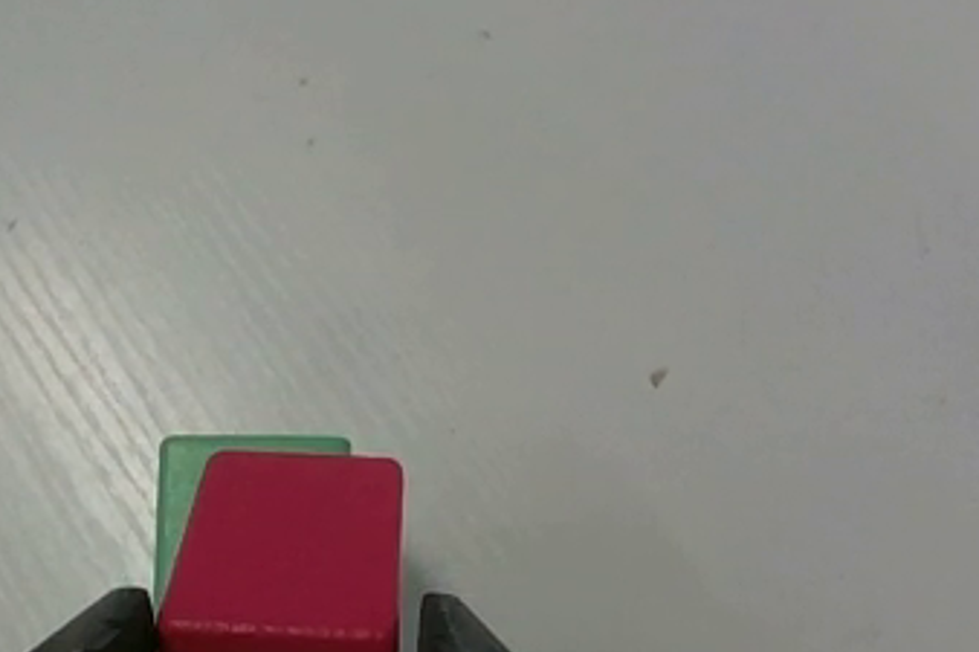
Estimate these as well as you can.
How far apart are the jaw tips and the red block at x=282, y=604? Answer in centimetres. Number only.
0.7

